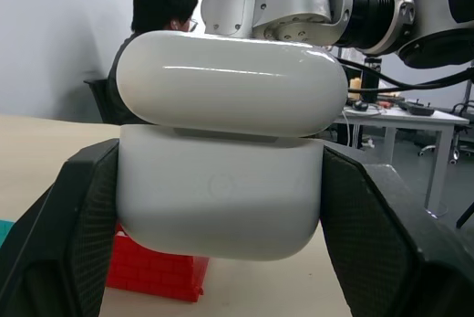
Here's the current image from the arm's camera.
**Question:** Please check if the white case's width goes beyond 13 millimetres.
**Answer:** Yes.

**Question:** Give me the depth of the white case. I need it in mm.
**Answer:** 82

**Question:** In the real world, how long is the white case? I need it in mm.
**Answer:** 49

